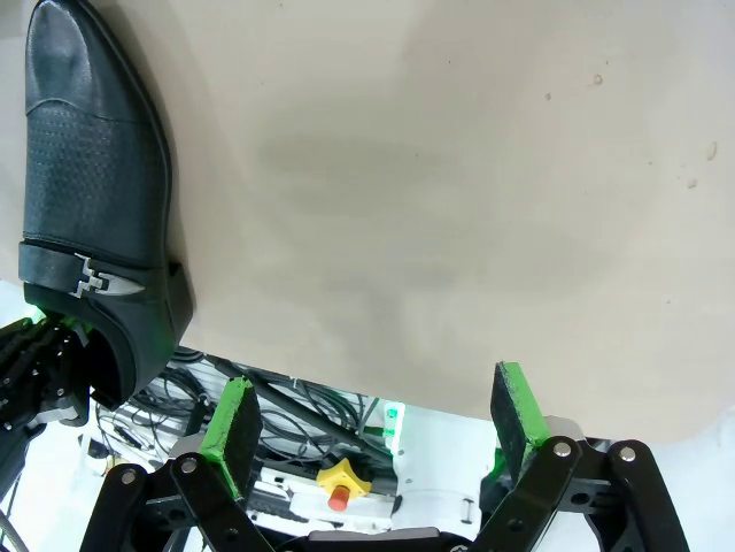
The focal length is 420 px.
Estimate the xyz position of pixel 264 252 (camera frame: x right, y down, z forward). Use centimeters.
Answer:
(-6.7, -2.3, 26.2)

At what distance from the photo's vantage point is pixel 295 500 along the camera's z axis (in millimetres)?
840

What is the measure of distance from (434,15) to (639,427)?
1.275ft

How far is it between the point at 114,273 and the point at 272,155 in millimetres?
117

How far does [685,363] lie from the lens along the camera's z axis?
26.2 centimetres

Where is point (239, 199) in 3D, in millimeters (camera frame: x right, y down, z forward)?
(-77, -52, 237)

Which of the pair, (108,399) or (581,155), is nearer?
(581,155)

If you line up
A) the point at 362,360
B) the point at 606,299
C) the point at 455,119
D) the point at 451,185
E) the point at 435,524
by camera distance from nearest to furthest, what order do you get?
the point at 455,119 → the point at 451,185 → the point at 606,299 → the point at 362,360 → the point at 435,524

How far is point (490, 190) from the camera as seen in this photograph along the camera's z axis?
20.5 centimetres

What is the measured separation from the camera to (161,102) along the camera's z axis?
0.199 meters

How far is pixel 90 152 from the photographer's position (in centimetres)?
17.9

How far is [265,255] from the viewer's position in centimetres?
26.5

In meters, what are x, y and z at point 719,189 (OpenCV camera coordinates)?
(0.195, -0.055, 0.167)

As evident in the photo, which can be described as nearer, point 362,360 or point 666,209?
point 666,209

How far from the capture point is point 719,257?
7.66 inches

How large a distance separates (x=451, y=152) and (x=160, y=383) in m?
0.740

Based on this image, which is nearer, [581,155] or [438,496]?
[581,155]

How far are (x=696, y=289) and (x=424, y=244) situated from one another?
7.41 inches

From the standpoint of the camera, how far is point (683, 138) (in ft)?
0.515

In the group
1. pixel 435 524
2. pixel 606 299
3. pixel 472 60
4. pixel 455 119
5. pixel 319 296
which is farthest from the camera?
pixel 435 524

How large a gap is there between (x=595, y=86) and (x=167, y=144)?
0.749 feet

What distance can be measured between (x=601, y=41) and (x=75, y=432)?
1466mm

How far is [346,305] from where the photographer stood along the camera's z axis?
282mm
